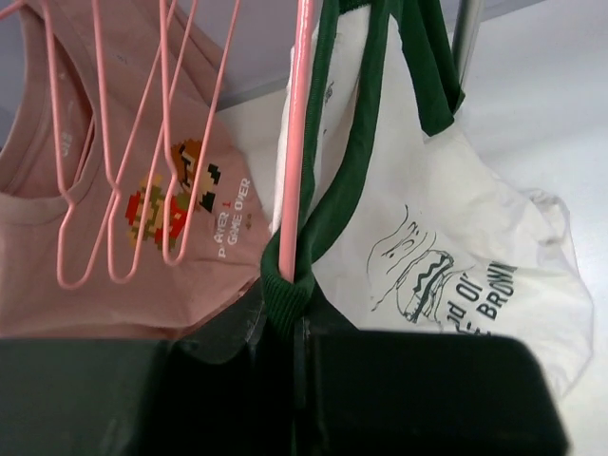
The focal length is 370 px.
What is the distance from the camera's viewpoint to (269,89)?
2.080 ft

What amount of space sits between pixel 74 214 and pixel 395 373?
0.359 meters

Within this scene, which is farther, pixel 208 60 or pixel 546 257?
pixel 208 60

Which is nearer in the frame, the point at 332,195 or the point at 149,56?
the point at 332,195

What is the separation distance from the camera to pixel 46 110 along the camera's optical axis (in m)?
0.313

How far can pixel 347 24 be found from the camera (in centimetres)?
17.4

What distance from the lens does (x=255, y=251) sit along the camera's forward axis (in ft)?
1.735

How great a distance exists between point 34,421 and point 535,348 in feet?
0.139

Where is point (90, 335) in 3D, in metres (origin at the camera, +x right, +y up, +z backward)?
(-0.199, -0.097, -0.349)

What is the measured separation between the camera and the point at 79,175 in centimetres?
33.5

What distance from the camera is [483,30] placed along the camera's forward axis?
1.913 ft

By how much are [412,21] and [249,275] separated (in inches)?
13.46

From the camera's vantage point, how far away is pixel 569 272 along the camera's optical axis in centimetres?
44.4

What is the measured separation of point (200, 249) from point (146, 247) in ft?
0.307

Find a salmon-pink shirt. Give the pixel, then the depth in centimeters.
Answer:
(142,237), 44.3 centimeters

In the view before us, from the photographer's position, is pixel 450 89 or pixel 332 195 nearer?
pixel 332 195

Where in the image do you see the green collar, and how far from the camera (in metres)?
[285,294], 0.097 metres

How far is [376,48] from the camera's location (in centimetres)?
18.8

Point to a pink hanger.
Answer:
[299, 142]

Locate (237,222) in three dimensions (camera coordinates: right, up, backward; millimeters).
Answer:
(-93, 16, -553)
